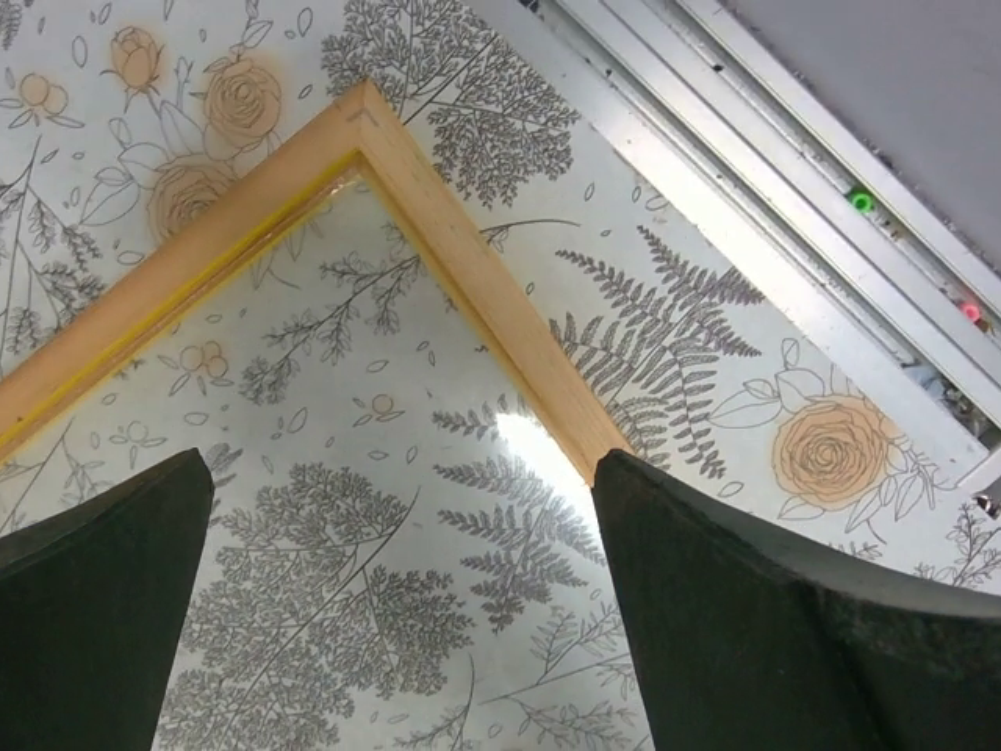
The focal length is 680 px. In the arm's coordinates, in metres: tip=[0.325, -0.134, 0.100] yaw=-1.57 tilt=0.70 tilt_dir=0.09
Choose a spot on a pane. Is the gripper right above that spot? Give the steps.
Pane: pixel (398, 601)
Going straight down, the gripper lands at: (423, 386)
Gap right in the picture ≈ -0.010 m
Gap up in the picture ≈ -0.085 m
Picture right, in the arm's axes = (cos(yaw), sin(yaw)) = (cos(-1.57), sin(-1.57)) = (0.001, -1.000)
Picture up, in the arm's axes = (-sin(yaw), cos(yaw)) = (1.000, 0.001)
Move = gap right × picture right + gap up × picture up = -0.010 × (0.001, -1.000) + (-0.085) × (1.000, 0.001) = (-0.085, 0.010) m
Goal = tip + move = (0.325, -0.134) + (-0.085, 0.010) = (0.240, -0.124) m
Length of the move = √((-0.085)² + 0.010²) = 0.086 m
Lined up (within 0.02 m)? 0.086 ≥ 0.02, so no
